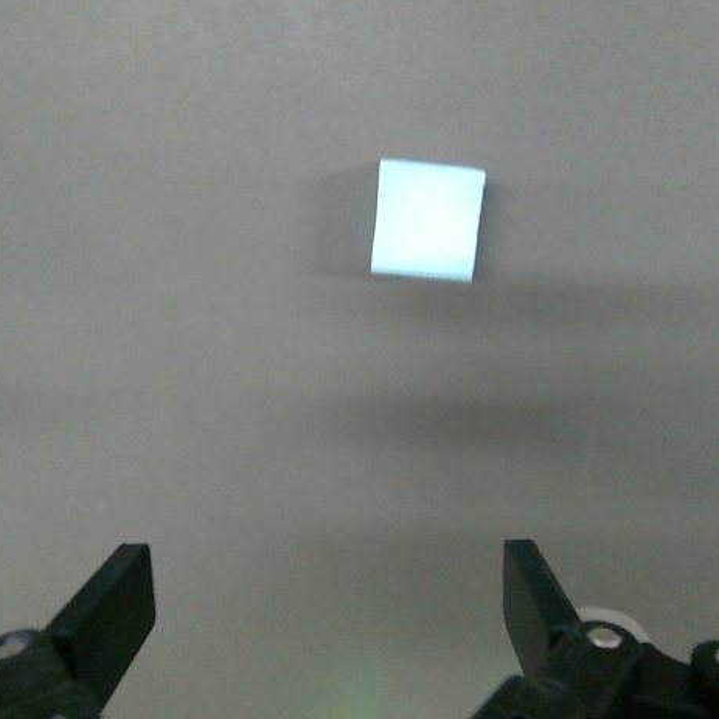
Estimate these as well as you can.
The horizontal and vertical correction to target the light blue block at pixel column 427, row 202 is 1.7 inches right and 5.1 inches up.
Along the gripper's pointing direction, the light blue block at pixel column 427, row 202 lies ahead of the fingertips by 7.1 inches.
